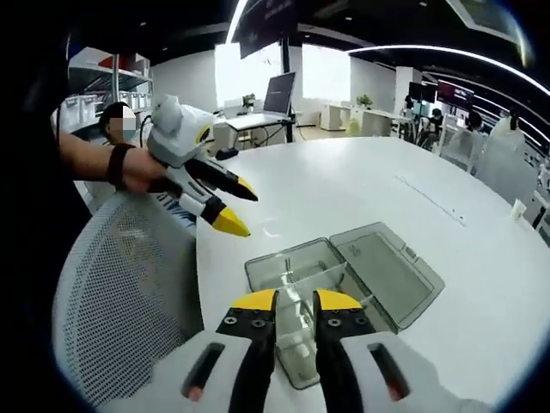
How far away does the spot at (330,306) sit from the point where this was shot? It's 3.2 inches away.
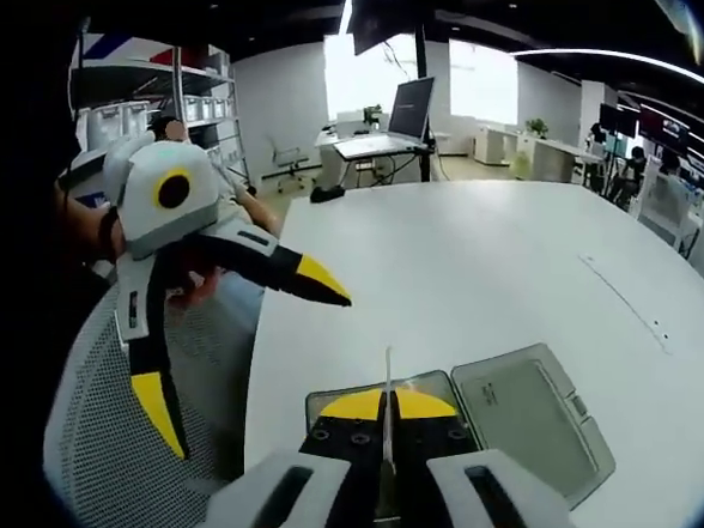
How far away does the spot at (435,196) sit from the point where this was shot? It's 24.9 inches away.
